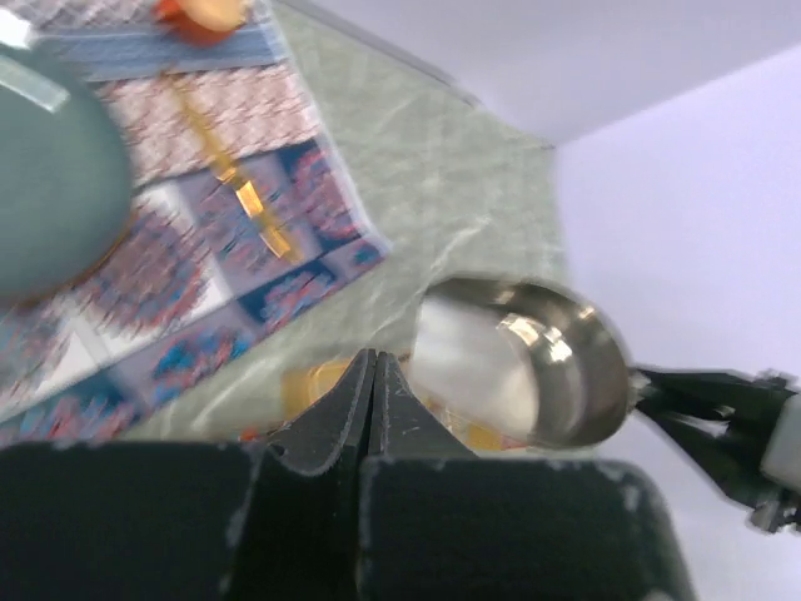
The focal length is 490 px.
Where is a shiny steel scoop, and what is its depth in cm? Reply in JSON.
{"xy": [521, 357], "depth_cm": 35.3}
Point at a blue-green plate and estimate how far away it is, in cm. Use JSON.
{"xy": [65, 163], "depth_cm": 35.9}
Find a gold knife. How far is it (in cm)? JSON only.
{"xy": [227, 172], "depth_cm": 46.2}
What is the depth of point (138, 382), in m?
0.37
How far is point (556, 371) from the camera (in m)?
0.35
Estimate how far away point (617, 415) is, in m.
0.33
